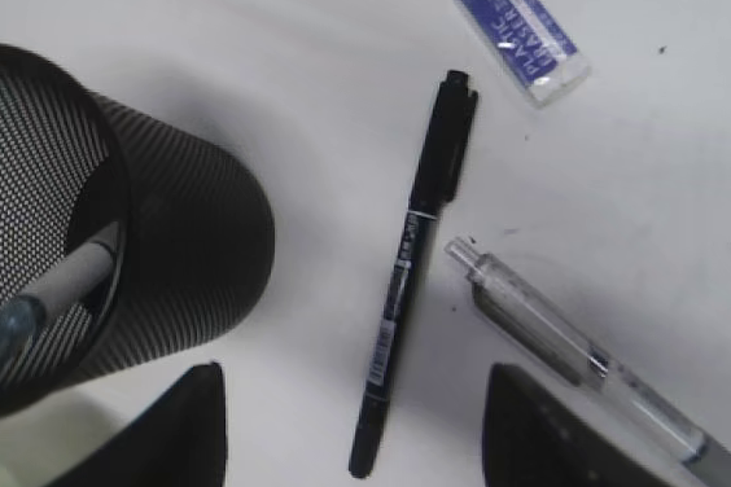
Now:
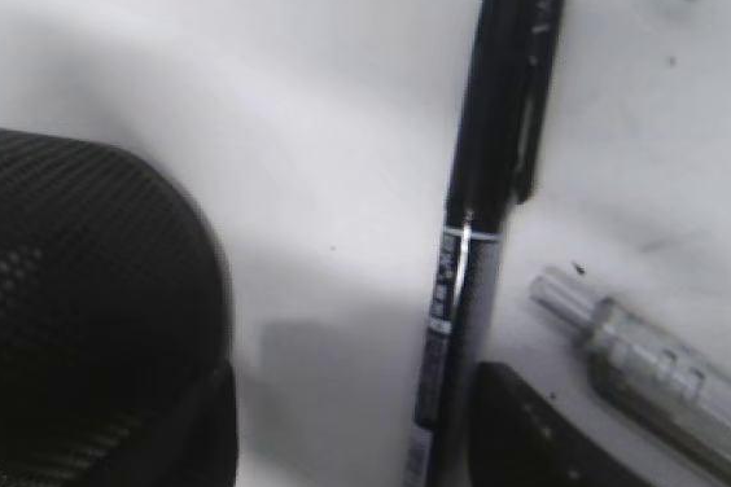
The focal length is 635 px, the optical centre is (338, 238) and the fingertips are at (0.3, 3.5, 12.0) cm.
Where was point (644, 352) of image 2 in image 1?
[500, 282]
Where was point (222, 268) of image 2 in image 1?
[273, 220]
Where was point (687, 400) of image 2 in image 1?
[518, 306]
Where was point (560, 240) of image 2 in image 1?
[465, 223]
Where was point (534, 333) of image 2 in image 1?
[448, 271]
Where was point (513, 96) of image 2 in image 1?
[449, 145]
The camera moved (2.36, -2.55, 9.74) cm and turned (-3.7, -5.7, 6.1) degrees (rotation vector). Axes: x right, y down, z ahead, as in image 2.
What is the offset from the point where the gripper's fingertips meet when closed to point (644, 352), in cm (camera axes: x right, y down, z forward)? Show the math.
Same point in image 1: (500, 282)
Lens distortion: small
Corrected for the turn = (500, 282) rotated by (3.7, 5.7, -6.1) degrees = (571, 220)
Parallax in y = 220 - 352 = -132 px
Pixels from centre = 220 - 238 = -18 px
Depth = (focal length · move down - pixels from centre · move ahead) / parallax = (635 · (-2.55) - (-18) · 9.74) / (-132) = (-1619.25 - (-175.32)) / (-132) = -1443.93 / (-132) = 10.9 cm
Right of the camera = (x - centre x) · depth / focal length = (644 - 338) · 10.9 / 635 = 5.3 cm
Down from the camera = (y - centre y) · depth / focal length = (352 - 238) · 10.9 / 635 = 2.0 cm
From the fingertips = (right, down, depth) - fingertips = (5.3, 2.0, 10.9) - (0.3, 3.5, 12.0) = (5.0, -1.5, -1.1) cm
Would the fingertips close on that exact spot? no
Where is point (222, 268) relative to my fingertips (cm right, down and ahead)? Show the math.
Same point in image 1: (273, 220)
Lens distortion: small
Corrected for the turn = (273, 220) rotated by (3.7, 5.7, -6.1) degrees = (332, 183)
Parallax in x = 332 - 222 = 110 px
Pixels from centre = 332 - 338 = -6 px
Depth = (focal length · move right - pixels from centre · move ahead) / parallax = (635 · 2.36 - (-6) · 9.74) / 110 = (1498.6 - (-58.44)) / 110 = 1557.04 / 110 = 14.2 cm
Right of the camera = (x - centre x) · depth / focal length = (222 - 338) · 14.2 / 635 = -2.6 cm
Down from the camera = (y - centre y) · depth / focal length = (268 - 238) · 14.2 / 635 = 0.7 cm
From the fingertips = (right, down, depth) - fingertips = (-2.6, 0.7, 14.2) - (0.3, 3.5, 12.0) = (-2.9, -2.8, 2.2) cm
Would the fingertips close on that exact spot? no
